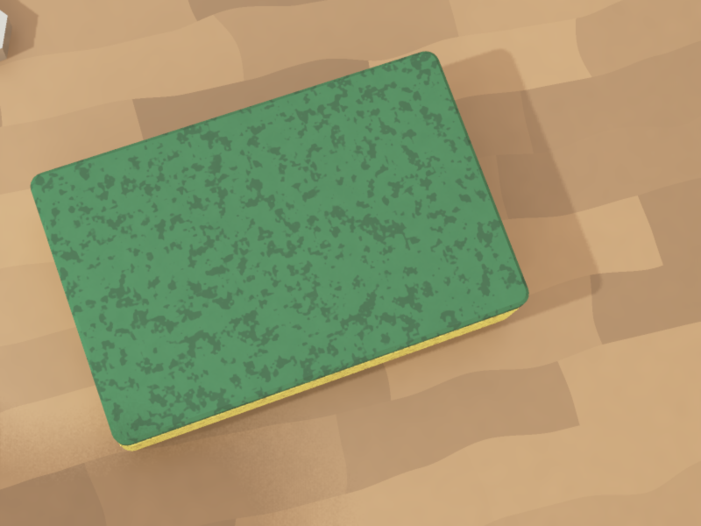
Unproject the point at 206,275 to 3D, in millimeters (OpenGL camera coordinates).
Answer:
(-36, -3, -341)

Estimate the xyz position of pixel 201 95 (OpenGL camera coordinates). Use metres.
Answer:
(-0.041, 0.046, -0.377)

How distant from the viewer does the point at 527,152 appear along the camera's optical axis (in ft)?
1.253

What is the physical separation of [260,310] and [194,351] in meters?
0.019

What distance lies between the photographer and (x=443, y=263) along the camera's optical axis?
347 millimetres

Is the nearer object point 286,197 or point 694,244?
point 286,197

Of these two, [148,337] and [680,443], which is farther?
[680,443]

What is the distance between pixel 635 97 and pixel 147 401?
16.3cm

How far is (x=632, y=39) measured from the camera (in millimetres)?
392

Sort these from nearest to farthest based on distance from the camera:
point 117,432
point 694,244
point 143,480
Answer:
point 117,432 < point 143,480 < point 694,244

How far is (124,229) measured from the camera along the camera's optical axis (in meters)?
0.341

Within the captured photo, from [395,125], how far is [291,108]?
27 mm

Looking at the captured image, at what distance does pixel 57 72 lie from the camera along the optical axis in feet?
1.228

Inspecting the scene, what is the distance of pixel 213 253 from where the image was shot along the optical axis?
1.122ft

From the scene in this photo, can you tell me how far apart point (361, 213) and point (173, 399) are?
66 millimetres

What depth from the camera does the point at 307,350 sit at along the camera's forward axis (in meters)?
0.339

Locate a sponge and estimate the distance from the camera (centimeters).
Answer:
(277,248), 34.4 centimeters

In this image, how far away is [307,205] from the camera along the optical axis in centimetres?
34.7
